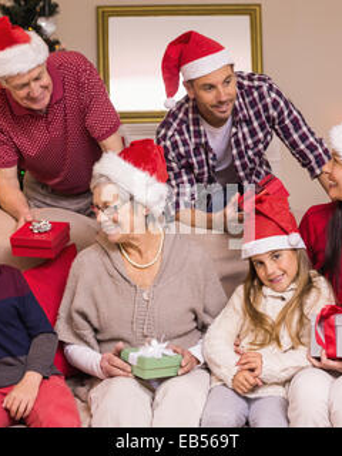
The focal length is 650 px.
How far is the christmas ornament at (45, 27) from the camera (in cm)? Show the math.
Edge pixels: (48, 18), (48, 37)
Physical size ≈ 11.7 cm
Size in the image = 37 - 18 = 19 px
Depth = focal length * physical size / size in the image = 650 * 11.7 / 19 = 400.3 cm
